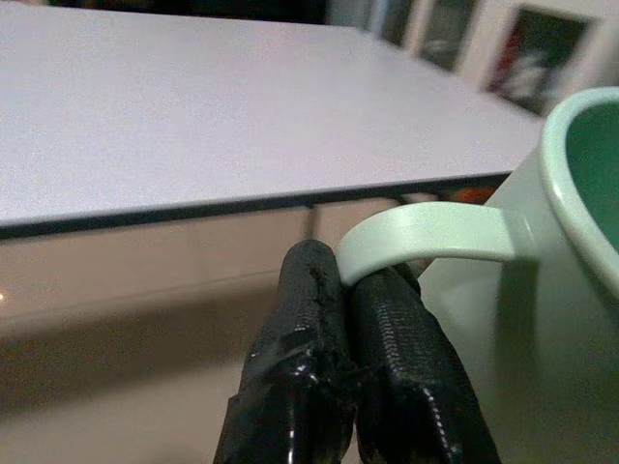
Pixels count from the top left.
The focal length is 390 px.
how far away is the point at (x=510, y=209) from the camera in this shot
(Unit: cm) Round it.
8 cm
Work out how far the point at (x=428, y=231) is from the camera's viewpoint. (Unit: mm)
73 mm
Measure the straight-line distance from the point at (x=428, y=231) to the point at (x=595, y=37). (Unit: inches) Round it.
39 in
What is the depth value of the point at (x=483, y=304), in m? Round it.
0.09 m
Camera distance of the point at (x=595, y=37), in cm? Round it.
80 cm
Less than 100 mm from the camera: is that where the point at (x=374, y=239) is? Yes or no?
yes
